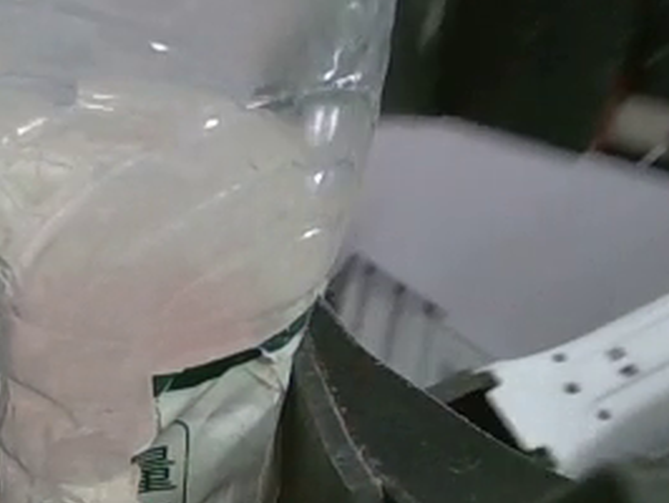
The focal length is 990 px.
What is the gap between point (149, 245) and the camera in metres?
0.086

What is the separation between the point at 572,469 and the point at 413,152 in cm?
34.6

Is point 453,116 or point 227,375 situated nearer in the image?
point 227,375

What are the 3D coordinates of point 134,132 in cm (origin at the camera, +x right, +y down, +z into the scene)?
(-1.8, -1.0, 8.5)

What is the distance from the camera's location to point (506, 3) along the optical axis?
232 mm

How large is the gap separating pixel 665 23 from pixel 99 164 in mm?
178

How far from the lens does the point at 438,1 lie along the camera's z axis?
22.4 centimetres

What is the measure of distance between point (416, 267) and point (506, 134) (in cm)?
59.5

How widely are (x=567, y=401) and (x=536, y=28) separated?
0.302m

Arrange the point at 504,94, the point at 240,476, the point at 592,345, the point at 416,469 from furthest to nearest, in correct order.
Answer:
the point at 592,345
the point at 504,94
the point at 240,476
the point at 416,469

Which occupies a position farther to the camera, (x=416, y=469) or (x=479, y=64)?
(x=479, y=64)

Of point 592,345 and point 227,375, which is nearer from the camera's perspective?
point 227,375

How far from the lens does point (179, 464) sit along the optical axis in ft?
0.313

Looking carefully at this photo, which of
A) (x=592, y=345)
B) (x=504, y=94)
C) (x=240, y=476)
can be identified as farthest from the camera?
(x=592, y=345)

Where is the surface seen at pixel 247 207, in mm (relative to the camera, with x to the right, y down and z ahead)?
(-8, -4, 89)

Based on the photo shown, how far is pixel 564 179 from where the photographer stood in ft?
2.534

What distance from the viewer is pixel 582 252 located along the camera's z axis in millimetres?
800

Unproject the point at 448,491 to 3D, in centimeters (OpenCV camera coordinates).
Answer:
(0.8, 1.7, 7.2)

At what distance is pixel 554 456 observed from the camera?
0.483 m

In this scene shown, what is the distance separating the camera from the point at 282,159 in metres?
0.090

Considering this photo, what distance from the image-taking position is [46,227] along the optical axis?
0.280 ft

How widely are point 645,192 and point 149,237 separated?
72.6 cm

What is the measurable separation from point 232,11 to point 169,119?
11mm
